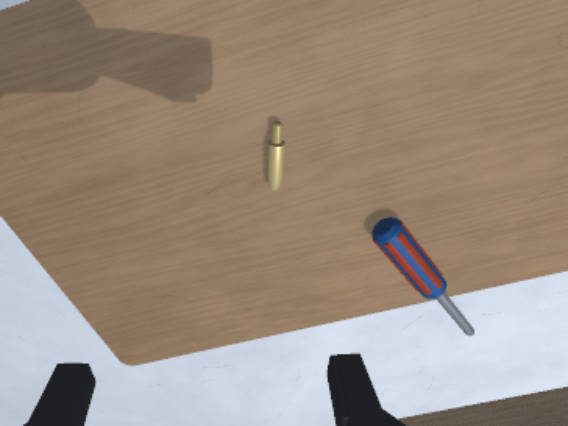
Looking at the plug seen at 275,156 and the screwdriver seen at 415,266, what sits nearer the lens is the plug.
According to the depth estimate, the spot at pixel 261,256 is 271 mm from the camera.
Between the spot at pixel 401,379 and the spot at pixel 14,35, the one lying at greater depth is the spot at pixel 401,379.
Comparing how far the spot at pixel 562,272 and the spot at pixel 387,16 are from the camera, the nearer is the spot at pixel 387,16.
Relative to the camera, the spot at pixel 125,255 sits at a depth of 259 mm.
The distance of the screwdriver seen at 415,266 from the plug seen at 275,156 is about 112 mm.
